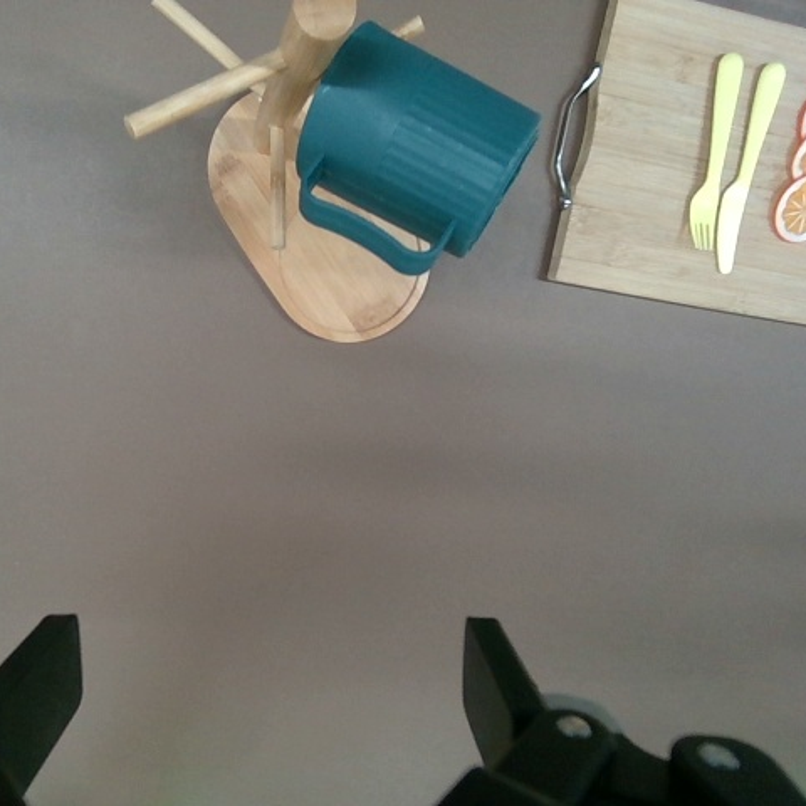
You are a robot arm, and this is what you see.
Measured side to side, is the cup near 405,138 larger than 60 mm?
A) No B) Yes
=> B
